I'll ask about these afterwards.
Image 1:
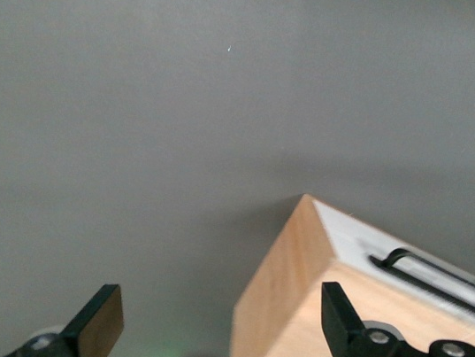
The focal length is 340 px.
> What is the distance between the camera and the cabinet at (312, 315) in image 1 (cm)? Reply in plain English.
Around 38.1 cm.
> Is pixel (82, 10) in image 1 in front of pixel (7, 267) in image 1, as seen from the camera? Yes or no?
Yes.
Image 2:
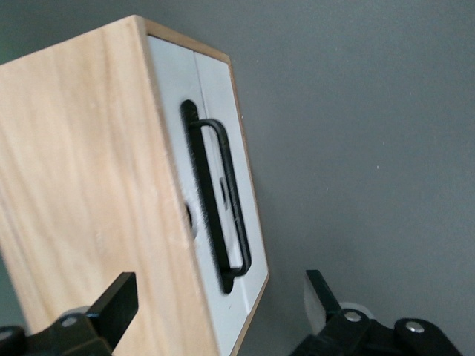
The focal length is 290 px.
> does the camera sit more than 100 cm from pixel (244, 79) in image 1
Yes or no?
No.
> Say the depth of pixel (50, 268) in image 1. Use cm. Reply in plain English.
63.7 cm.
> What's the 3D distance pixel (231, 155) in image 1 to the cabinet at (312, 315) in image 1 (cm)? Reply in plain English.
approx 27.2 cm
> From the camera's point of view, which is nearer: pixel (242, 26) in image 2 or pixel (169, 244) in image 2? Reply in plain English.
That would be pixel (169, 244) in image 2.
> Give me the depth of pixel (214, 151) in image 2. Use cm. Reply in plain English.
Depth: 28.6 cm.
